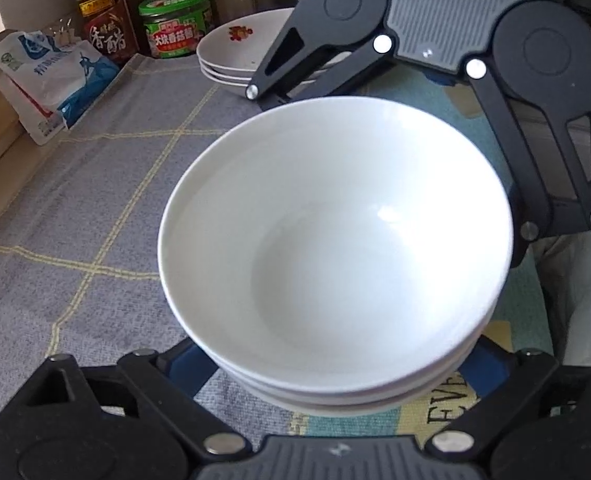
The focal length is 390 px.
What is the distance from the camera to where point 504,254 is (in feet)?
0.288

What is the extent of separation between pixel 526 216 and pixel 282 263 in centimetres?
9.2

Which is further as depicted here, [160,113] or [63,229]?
[160,113]

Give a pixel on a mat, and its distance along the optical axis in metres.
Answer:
(83, 211), 0.277 metres

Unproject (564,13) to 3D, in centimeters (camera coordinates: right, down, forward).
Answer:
(9.0, -7.9, 9.2)

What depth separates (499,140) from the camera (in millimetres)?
119

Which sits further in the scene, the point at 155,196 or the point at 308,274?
the point at 155,196

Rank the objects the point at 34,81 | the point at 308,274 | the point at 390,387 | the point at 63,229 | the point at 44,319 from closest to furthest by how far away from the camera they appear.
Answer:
1. the point at 390,387
2. the point at 308,274
3. the point at 44,319
4. the point at 63,229
5. the point at 34,81

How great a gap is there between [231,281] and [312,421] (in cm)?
7.4

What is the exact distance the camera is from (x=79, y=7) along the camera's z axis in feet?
1.364

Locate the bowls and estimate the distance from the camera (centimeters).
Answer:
[338, 247], 14.9 centimeters

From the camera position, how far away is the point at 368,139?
0.140 metres

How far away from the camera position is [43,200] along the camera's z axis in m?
0.298

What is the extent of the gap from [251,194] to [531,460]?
12.5 centimetres

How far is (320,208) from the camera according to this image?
0.509ft

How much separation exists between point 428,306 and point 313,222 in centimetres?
5.7

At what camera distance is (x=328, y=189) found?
153 mm

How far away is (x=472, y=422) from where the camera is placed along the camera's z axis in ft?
0.204

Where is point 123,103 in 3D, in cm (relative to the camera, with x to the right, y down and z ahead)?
(-20.1, -15.4, 39.6)
